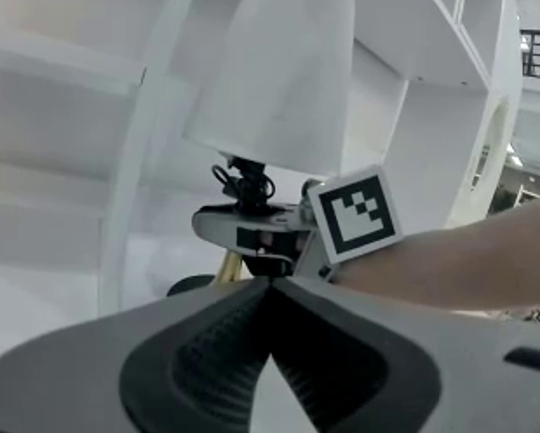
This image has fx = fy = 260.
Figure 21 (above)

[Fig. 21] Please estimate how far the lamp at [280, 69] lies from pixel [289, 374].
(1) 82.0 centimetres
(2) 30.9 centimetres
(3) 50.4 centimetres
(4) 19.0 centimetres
(4) 19.0 centimetres
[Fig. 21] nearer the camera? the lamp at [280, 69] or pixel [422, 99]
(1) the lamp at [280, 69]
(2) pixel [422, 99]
(1) the lamp at [280, 69]
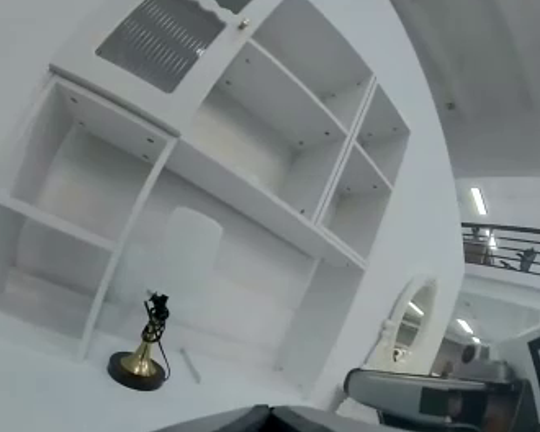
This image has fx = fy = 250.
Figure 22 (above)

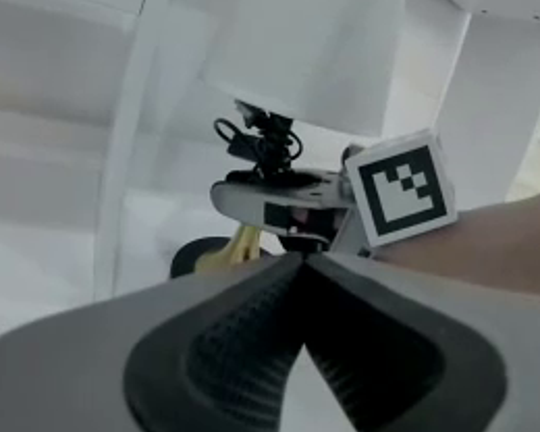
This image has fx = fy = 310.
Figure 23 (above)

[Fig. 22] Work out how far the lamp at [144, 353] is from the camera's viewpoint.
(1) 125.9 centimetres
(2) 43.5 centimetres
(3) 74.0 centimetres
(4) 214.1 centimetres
(2) 43.5 centimetres
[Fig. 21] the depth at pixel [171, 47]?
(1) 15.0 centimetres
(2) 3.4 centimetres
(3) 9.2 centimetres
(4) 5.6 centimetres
(1) 15.0 centimetres
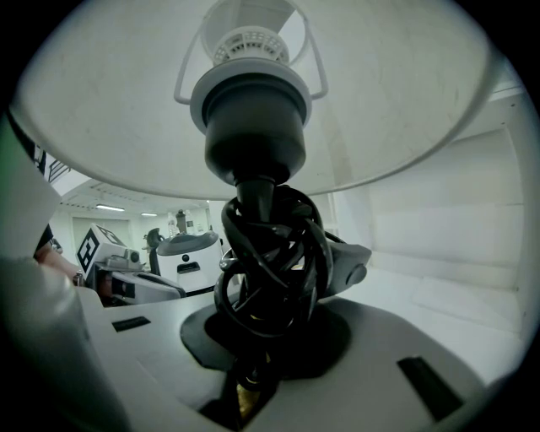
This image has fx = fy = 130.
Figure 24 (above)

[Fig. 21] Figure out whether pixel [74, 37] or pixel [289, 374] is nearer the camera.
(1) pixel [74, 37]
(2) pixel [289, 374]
(2) pixel [289, 374]
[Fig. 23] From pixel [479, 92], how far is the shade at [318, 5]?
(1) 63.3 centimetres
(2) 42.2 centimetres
(1) 63.3 centimetres
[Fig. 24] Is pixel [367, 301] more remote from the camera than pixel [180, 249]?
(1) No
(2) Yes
(1) No
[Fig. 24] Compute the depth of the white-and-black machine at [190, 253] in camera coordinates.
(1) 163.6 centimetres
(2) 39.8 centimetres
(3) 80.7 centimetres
(3) 80.7 centimetres
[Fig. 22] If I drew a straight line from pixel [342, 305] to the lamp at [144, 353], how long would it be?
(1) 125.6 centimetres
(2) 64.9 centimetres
(2) 64.9 centimetres
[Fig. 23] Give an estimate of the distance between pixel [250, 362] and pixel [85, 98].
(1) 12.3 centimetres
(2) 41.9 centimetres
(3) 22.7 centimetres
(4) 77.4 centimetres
(2) 41.9 centimetres
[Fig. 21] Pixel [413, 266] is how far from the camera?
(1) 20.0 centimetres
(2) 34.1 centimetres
(1) 20.0 centimetres
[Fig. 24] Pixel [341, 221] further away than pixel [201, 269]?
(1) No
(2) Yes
(1) No
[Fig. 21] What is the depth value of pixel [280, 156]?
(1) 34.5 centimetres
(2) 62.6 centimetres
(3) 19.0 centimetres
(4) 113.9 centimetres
(3) 19.0 centimetres
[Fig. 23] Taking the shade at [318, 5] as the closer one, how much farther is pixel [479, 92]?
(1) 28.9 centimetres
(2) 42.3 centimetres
(2) 42.3 centimetres
